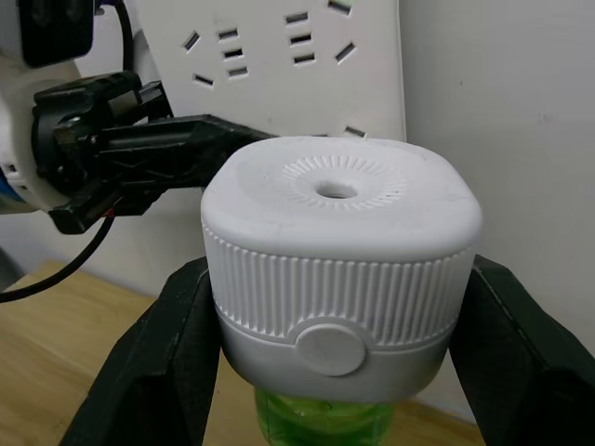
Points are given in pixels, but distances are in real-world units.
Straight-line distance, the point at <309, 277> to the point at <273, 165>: 36 mm.
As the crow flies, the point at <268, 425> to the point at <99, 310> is 445 mm.
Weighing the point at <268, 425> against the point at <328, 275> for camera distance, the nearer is the point at <328, 275>.
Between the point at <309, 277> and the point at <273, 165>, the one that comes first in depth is the point at <309, 277>.
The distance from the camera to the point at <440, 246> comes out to 61 mm.
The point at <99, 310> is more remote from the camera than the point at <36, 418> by 110 mm.
